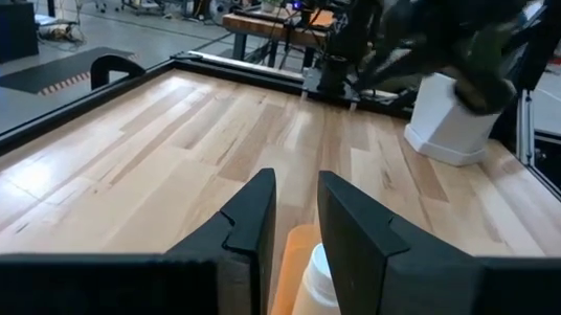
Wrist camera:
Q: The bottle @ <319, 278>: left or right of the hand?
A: right
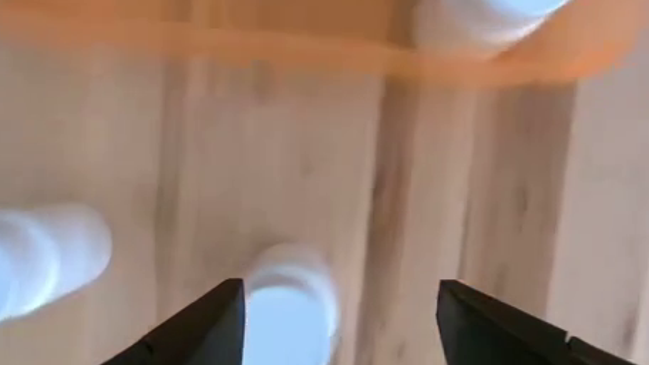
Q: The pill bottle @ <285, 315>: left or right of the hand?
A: left
